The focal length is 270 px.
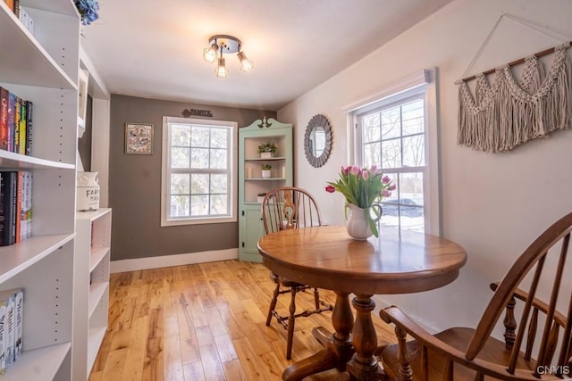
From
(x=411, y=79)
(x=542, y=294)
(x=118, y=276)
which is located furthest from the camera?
(x=118, y=276)

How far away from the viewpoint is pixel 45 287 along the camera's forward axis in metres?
1.06

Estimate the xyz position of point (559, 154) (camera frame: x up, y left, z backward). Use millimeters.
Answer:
(166, -1275, -1244)

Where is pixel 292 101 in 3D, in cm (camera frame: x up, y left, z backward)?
(126, -9, -376)

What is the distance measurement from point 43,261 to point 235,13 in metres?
1.78

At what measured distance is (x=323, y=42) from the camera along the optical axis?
2.18 meters

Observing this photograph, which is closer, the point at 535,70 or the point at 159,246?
the point at 535,70

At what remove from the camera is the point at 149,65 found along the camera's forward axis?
102 inches

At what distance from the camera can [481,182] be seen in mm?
1565

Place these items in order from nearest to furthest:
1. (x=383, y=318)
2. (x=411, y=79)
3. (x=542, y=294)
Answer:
(x=383, y=318) < (x=542, y=294) < (x=411, y=79)

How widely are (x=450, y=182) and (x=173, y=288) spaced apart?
2716 mm

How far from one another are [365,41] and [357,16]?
362mm

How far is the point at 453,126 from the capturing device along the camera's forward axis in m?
1.72

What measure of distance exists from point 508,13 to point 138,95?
3.65 m

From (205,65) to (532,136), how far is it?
256 centimetres

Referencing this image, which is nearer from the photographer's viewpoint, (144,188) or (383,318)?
(383,318)

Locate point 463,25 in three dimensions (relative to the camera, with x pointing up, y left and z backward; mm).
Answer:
(1012, -1086, -1636)

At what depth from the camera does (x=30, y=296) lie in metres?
1.04

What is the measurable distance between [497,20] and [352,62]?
1.22 meters

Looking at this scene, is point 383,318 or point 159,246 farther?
point 159,246

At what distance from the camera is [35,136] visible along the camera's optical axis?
1079mm

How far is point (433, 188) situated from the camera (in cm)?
183

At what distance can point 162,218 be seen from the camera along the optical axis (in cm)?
353
